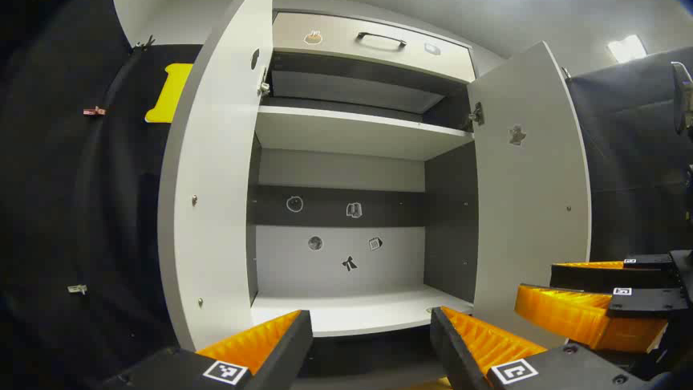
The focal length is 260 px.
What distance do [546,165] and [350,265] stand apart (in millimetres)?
565

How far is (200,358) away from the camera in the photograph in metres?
0.07

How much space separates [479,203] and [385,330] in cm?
36.4

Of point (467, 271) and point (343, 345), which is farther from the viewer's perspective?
point (343, 345)

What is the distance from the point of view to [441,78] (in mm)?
553

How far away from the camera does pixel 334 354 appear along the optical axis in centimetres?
57.3

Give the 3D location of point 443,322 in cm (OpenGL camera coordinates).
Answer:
(5.2, -8.1, -11.9)

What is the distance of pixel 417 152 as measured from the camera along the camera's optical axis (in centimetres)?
69.8

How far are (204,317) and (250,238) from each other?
0.41 m

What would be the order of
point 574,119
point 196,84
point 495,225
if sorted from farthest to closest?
point 495,225
point 574,119
point 196,84

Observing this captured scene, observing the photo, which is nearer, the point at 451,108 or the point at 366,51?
the point at 366,51

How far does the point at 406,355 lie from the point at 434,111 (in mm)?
811

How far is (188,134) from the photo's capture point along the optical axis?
163 mm

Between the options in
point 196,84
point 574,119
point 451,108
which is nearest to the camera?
point 196,84

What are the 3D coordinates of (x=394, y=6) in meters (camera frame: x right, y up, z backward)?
(0.316, 1.625, -1.426)

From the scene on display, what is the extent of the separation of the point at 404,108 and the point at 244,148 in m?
0.57

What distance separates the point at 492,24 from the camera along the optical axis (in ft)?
4.53

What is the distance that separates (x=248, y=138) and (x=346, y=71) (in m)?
0.33

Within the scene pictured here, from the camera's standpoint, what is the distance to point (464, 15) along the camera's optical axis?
1376 mm

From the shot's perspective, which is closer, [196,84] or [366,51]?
[196,84]

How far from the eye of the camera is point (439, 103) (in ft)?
2.26

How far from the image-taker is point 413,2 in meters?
1.35

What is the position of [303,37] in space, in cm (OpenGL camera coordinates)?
(-10.9, 40.8, -48.1)
